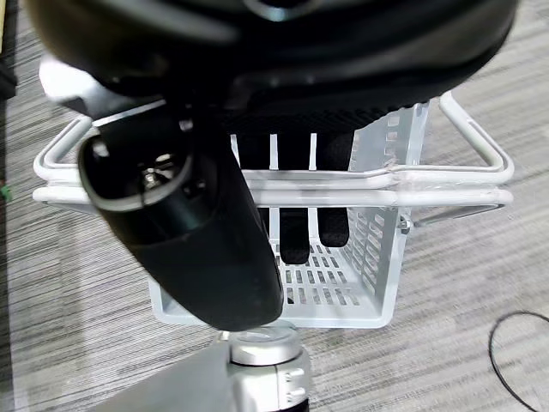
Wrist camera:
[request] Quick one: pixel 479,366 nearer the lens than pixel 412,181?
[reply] no
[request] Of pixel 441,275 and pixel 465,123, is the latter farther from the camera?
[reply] no
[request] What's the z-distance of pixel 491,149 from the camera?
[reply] 6.0 inches
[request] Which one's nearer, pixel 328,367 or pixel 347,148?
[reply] pixel 347,148
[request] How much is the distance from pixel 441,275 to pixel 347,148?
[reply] 23.2 inches
